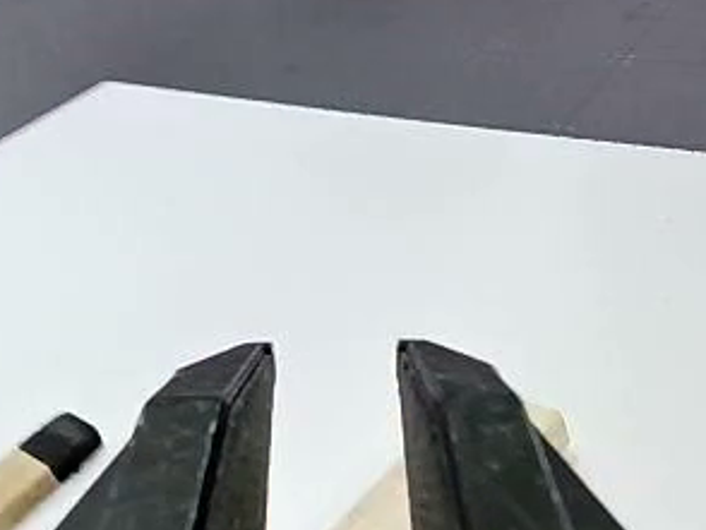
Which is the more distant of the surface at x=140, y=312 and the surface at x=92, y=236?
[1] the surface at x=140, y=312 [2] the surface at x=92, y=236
[2] the surface at x=92, y=236
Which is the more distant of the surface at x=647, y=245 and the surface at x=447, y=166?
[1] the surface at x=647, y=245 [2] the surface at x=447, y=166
[2] the surface at x=447, y=166
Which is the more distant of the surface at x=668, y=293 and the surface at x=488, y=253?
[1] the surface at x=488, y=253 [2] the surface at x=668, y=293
[1] the surface at x=488, y=253
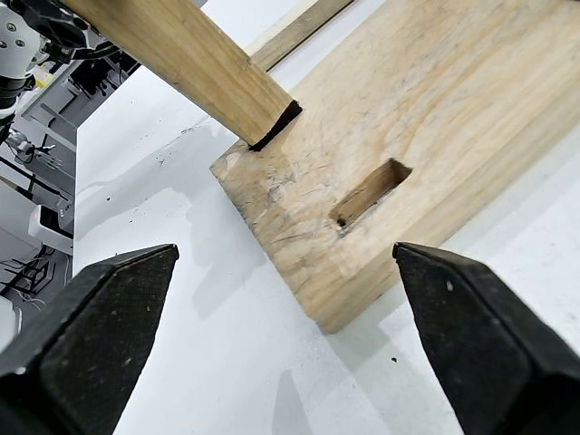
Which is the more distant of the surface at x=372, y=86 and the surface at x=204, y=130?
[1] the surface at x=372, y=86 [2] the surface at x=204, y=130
[2] the surface at x=204, y=130
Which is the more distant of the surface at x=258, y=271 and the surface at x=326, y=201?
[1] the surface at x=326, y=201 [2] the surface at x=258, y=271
[2] the surface at x=258, y=271
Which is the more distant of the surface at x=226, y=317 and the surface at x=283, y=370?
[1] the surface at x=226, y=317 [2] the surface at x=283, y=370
[1] the surface at x=226, y=317
